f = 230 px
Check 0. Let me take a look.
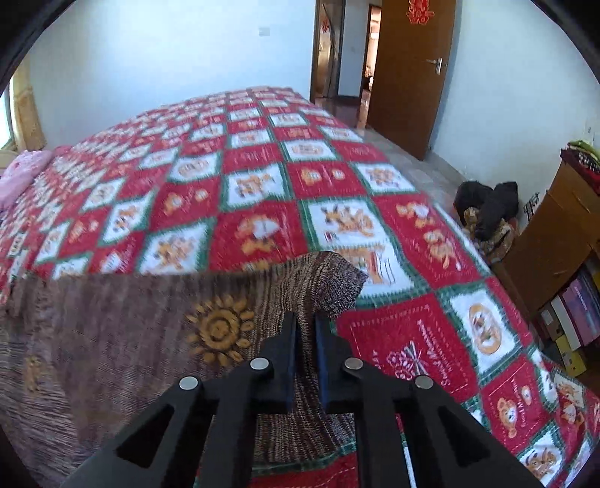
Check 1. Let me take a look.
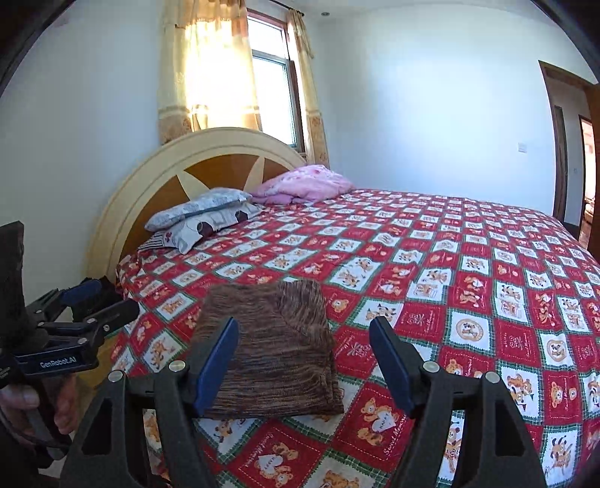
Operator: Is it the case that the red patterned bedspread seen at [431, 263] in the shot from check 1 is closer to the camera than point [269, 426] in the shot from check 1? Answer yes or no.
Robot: No
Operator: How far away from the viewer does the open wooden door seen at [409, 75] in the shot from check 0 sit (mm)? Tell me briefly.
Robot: Roughly 1422 mm.
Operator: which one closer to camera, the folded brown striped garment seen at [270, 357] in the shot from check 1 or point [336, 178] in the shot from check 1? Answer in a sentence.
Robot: The closer one is the folded brown striped garment seen at [270, 357] in the shot from check 1.
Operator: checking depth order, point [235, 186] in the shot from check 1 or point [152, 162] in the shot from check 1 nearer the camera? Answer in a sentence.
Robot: Point [152, 162] in the shot from check 1 is closer.
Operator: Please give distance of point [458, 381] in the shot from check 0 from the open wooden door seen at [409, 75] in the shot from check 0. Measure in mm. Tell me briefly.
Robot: Around 2333 mm.
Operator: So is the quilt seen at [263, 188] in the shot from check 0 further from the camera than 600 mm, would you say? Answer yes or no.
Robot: No
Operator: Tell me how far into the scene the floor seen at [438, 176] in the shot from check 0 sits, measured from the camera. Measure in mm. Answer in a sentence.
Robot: It's roughly 1654 mm from the lens.
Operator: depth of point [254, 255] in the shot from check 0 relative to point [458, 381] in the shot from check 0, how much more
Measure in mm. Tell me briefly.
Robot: 79 mm more distance.
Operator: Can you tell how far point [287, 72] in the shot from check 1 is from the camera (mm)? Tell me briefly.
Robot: Maybe 1632 mm.
